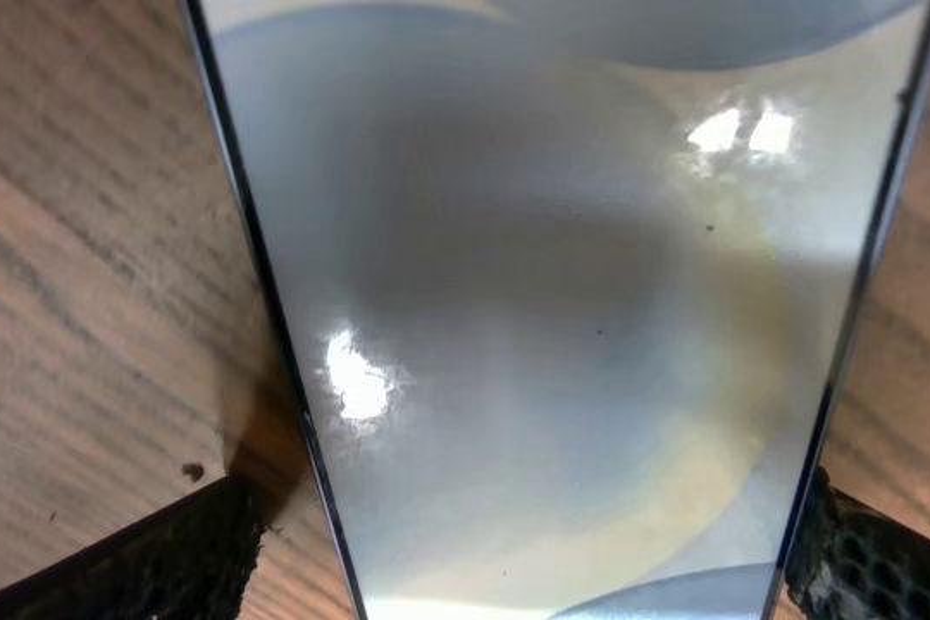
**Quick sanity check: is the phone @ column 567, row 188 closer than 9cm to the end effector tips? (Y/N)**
Y

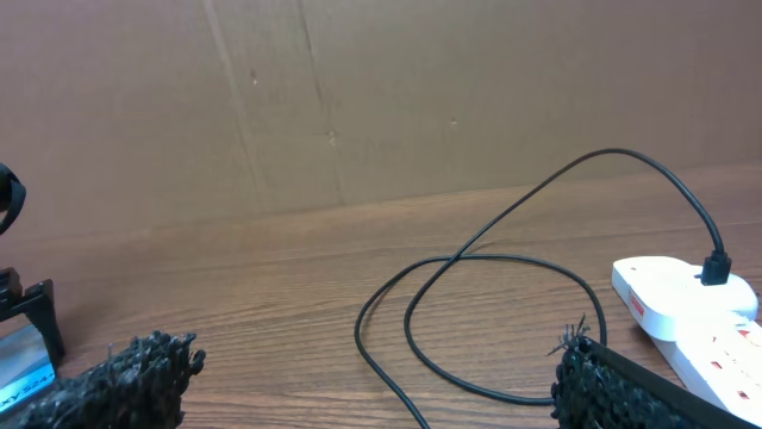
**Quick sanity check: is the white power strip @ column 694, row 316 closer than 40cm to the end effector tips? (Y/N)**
Y

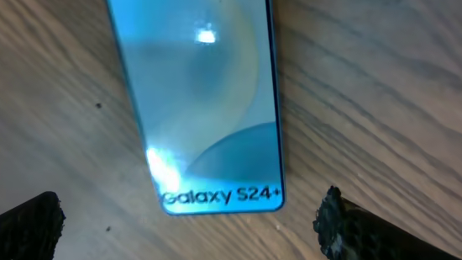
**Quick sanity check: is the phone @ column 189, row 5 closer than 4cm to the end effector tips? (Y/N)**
N

